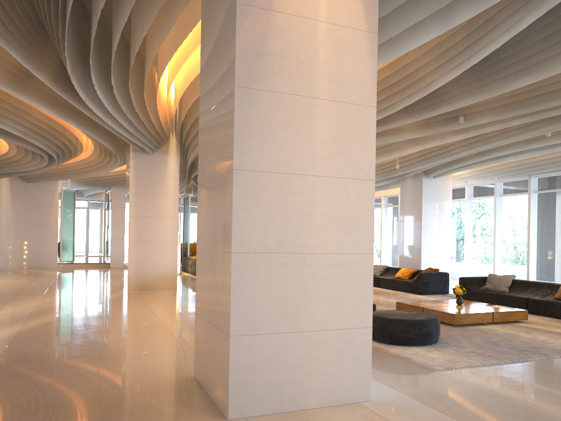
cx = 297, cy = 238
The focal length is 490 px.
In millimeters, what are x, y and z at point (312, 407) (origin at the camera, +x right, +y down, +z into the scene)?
(118, 1359, 3910)

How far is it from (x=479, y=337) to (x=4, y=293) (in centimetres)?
1037

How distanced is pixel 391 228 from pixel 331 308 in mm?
18827

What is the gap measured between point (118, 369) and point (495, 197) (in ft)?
47.6

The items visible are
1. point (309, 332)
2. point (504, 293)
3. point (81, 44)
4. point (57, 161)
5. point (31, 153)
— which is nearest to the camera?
point (309, 332)

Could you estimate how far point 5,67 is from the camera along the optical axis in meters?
7.04

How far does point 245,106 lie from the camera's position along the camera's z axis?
368cm

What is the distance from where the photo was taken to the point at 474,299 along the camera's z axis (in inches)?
421

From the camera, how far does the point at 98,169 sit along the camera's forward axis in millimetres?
16563

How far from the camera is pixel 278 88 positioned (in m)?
3.78

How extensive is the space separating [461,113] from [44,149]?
32.4 ft

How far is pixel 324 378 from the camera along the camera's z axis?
3.95 meters

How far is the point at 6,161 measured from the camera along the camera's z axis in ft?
52.9

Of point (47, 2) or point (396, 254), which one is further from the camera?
point (396, 254)

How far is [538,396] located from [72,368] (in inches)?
178

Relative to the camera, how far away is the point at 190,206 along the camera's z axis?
3025 centimetres

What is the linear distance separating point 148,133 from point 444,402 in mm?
9394

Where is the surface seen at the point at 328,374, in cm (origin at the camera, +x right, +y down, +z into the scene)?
(26, 111, 397)

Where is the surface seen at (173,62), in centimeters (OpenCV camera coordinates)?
(-209, -297, 821)

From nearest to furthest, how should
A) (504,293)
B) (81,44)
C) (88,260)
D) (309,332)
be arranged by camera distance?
(309,332), (81,44), (504,293), (88,260)

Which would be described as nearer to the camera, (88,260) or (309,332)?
(309,332)

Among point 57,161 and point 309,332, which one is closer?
point 309,332

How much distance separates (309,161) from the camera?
12.8 feet
